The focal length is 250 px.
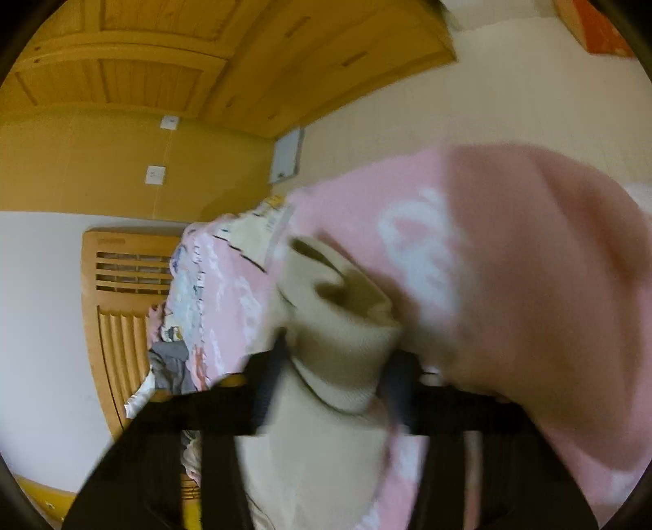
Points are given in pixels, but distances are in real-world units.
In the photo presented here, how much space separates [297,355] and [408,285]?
65mm

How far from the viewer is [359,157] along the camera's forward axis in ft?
2.518

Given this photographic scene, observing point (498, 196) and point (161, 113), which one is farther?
point (161, 113)

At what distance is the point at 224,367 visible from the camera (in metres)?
0.378

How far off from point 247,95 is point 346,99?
387 mm

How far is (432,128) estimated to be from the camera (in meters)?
0.551

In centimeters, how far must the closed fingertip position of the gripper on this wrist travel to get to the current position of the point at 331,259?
4.3

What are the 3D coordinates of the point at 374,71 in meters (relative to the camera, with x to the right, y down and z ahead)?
(0.147, -0.632, 0.605)

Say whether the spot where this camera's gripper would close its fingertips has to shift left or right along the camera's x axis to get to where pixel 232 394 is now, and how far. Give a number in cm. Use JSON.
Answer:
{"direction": "left", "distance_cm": 3.2}

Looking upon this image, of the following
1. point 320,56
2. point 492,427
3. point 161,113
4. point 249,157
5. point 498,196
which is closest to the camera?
point 492,427

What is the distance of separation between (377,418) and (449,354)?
4.6 cm

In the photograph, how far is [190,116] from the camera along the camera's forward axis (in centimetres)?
85.7

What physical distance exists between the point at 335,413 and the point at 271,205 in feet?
0.725

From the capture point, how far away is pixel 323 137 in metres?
0.931

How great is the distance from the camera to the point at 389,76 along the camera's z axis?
615mm

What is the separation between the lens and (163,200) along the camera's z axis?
0.925 meters

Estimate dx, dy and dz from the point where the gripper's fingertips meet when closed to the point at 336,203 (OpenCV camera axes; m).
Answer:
(0.005, -0.082, 0.038)

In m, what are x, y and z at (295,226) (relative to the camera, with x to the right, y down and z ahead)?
(-0.028, -0.036, 0.206)

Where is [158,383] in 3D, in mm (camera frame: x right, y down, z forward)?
(-655, 441, 718)

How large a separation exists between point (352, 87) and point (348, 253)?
0.844 m

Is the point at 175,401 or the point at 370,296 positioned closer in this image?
the point at 175,401

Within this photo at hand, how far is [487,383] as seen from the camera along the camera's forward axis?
0.082m

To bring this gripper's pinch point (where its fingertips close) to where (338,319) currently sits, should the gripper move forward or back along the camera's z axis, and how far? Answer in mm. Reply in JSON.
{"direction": "back", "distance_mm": 23}

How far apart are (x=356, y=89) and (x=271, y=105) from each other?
0.358 meters

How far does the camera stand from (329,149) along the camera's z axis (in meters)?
0.895

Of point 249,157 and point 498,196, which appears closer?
point 498,196

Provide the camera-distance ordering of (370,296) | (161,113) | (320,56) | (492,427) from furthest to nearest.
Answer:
1. (161,113)
2. (320,56)
3. (370,296)
4. (492,427)
